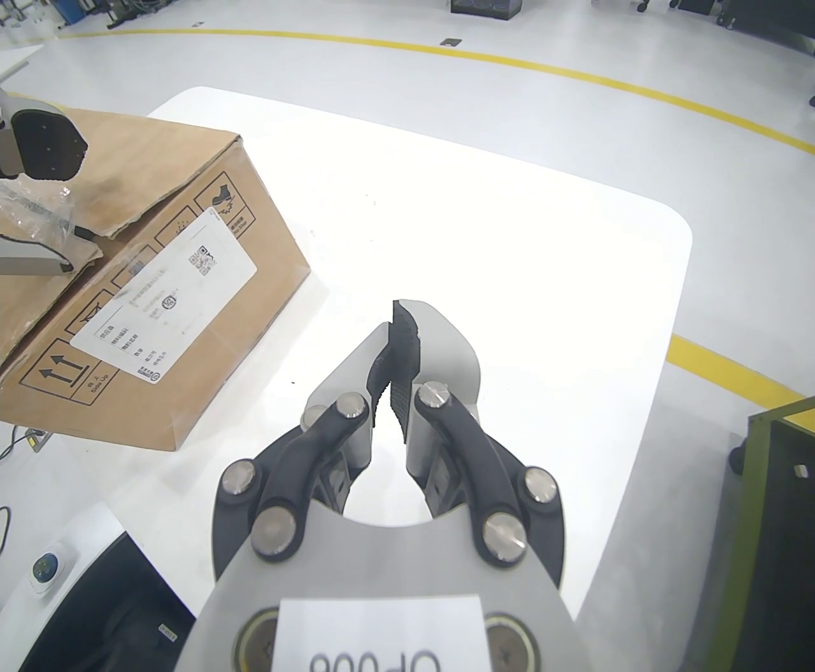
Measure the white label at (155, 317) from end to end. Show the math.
Actual span ≈ 12.8 cm
Edge pixels: (110, 363), (235, 239)
Span in pixels = sqrt((235 - 110)^2 + (363 - 239)^2) = 176 px
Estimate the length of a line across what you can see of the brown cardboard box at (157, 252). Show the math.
Actual span ≈ 26.7 cm
Edge pixels: (125, 443), (179, 125)
Span in pixels = sqrt((179 - 125)^2 + (443 - 125)^2) = 323 px
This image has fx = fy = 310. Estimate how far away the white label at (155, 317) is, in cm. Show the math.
Depth = focal length * actual span / span in pixels = 310 * 12.8 / 176 = 22.5 cm
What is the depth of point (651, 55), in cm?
163.0
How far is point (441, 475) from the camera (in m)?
0.084
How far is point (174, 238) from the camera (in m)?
0.214
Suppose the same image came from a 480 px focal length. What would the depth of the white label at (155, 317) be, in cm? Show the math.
Depth = focal length * actual span / span in pixels = 480 * 12.8 / 176 = 34.9 cm
